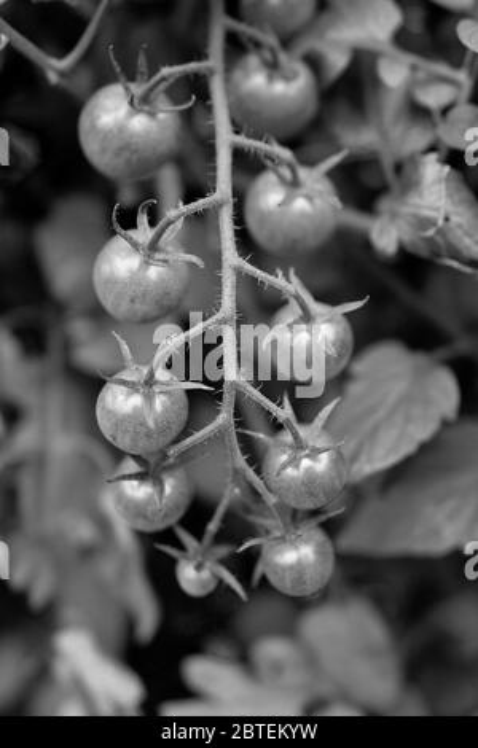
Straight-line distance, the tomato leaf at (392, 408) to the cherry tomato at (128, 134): 10 cm.
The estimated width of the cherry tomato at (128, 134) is 2 cm.
